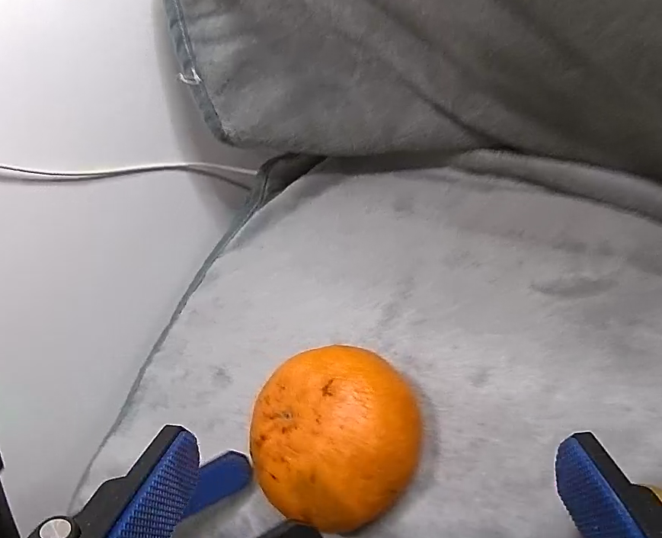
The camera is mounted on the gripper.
Where along the depth axis is the orange at (335, 439), counting from the camera?
Options: 9.3 cm | 15.0 cm
15.0 cm
What distance separates the point at (366, 144) from the camera?
Options: 13.8 cm | 7.0 cm | 27.4 cm
27.4 cm
i need the depth for the point at (6, 144)
Options: 24.6 cm | 11.5 cm | 5.4 cm
24.6 cm
